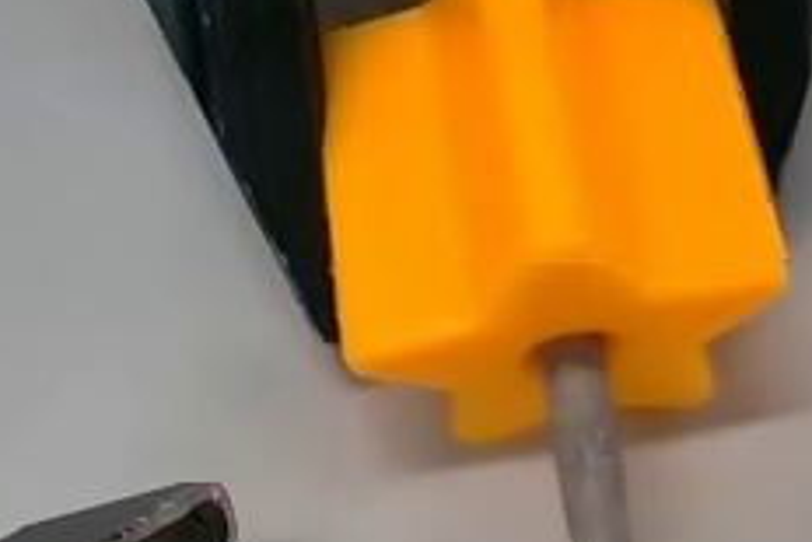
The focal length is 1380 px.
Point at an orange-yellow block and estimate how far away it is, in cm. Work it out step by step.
Pixel: (544, 145)
Edges: (332, 202), (749, 129)
Apparent size = √((749 - 332)² + (202 - 129)²) = 423 px
Real size ≈ 3.1 cm
Depth = focal length × real size / apparent size = 1380 × 3.1 / 423 = 10.1 cm
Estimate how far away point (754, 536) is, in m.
0.110
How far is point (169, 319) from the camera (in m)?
0.119
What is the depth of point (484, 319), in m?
0.094
